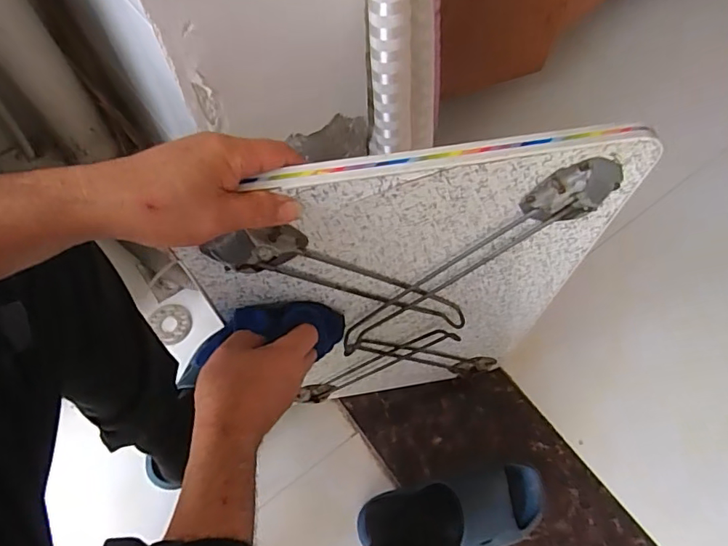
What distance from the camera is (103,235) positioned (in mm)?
315

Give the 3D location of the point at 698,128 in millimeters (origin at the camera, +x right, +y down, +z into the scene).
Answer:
(774, -334, 1174)

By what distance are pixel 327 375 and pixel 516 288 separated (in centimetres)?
31.6

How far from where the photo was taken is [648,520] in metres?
0.79

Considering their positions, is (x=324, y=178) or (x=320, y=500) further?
(x=320, y=500)

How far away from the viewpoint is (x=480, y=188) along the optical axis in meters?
0.39

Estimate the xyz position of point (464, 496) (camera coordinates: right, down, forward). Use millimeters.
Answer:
(154, 343, 778)

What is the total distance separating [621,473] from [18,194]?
889mm

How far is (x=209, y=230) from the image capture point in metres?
0.32

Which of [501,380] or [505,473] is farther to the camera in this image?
[501,380]

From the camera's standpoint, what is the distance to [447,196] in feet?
1.30

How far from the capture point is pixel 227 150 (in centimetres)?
33.1

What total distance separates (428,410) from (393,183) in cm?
59.7

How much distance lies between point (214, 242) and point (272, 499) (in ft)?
1.85

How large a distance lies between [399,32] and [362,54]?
0.13 metres

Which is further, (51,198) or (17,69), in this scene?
(17,69)

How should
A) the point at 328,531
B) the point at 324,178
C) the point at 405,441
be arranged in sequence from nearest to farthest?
1. the point at 324,178
2. the point at 328,531
3. the point at 405,441

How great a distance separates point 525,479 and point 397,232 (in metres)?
0.55

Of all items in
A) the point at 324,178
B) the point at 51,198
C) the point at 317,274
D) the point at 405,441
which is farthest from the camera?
the point at 405,441

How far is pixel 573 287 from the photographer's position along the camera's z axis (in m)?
1.01

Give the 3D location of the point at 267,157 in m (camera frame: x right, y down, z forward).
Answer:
(-0.067, -0.080, 0.351)

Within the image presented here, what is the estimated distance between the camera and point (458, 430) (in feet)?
2.80

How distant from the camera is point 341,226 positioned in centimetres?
40.8
